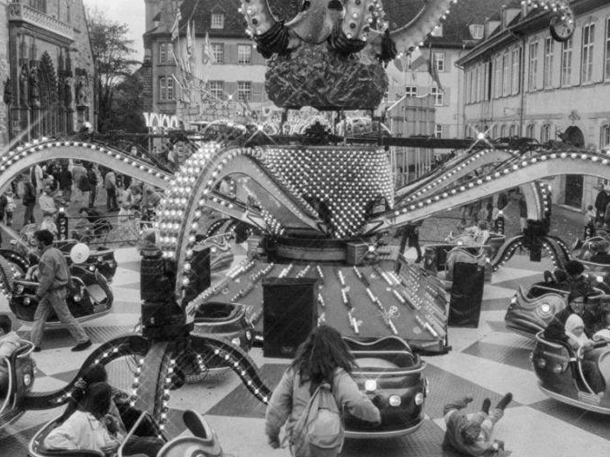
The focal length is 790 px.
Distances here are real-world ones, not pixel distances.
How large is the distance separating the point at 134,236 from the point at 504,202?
1136 cm

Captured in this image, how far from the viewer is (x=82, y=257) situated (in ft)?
38.2

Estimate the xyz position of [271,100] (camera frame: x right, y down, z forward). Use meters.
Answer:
(-0.47, -1.82, 11.17)

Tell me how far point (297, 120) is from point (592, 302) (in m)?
21.1

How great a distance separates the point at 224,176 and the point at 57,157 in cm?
389

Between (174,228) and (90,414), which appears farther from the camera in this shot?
(174,228)

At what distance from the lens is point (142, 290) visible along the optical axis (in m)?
6.45

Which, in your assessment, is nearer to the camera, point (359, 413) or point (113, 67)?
point (359, 413)

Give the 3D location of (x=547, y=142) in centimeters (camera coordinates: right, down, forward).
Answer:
(318, -112, 1020)

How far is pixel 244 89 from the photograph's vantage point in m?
57.8

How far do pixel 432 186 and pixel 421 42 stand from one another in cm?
255

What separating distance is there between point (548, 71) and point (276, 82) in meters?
24.0

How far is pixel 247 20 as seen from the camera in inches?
412

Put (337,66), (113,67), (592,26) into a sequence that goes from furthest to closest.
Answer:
1. (113,67)
2. (592,26)
3. (337,66)

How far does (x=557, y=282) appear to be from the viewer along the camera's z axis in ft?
35.4

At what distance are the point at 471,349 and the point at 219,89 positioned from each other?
4888cm

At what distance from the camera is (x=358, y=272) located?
10.8m

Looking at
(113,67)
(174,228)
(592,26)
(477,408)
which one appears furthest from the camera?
(113,67)

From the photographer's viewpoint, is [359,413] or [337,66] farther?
[337,66]

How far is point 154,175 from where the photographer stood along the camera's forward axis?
34.2ft

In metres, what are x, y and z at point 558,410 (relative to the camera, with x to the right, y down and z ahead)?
(2.54, 1.82, 7.83)

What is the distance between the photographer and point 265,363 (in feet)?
30.3

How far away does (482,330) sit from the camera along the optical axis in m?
10.9
